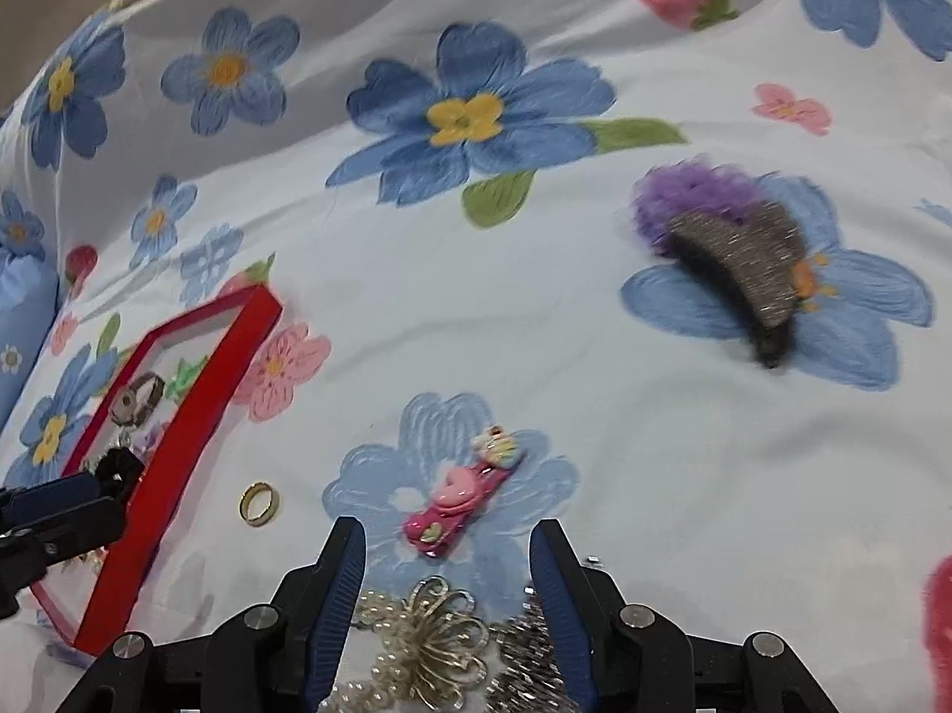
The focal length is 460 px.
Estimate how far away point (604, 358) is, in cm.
19.4
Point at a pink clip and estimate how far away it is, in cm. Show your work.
Position in the image: (464, 489)
Opposite edges: (415, 548), (510, 436)
Size in the image = √((510 - 415)² + (548 - 436)²) = 147 px
Physical size ≈ 5.9 cm
Depth = focal length × physical size / size in the image = 460 × 5.9 / 147 = 18.5 cm
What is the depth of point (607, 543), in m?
0.152
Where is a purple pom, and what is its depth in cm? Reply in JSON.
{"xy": [668, 190], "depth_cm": 21.4}
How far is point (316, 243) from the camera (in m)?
0.362
